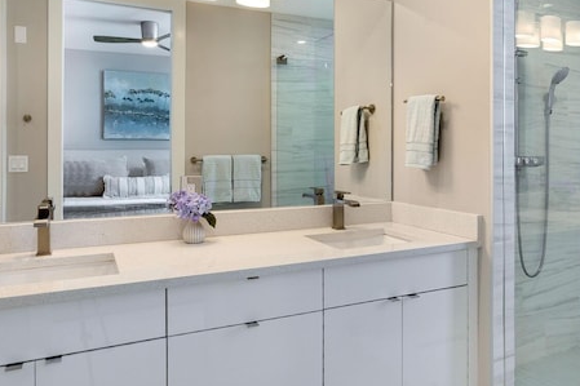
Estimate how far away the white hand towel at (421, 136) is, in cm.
203.7
